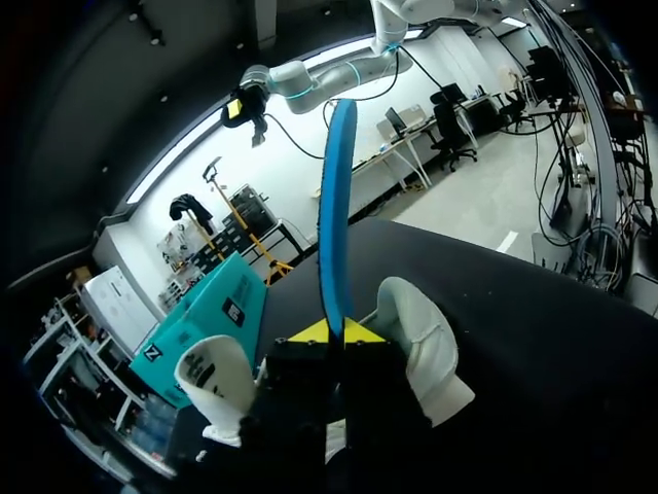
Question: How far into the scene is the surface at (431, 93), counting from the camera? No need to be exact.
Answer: roughly 311 centimeters

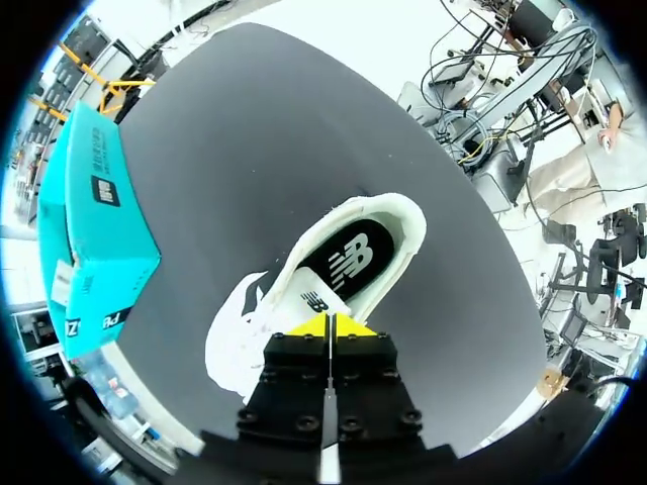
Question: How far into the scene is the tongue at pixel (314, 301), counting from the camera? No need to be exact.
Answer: roughly 17 centimeters

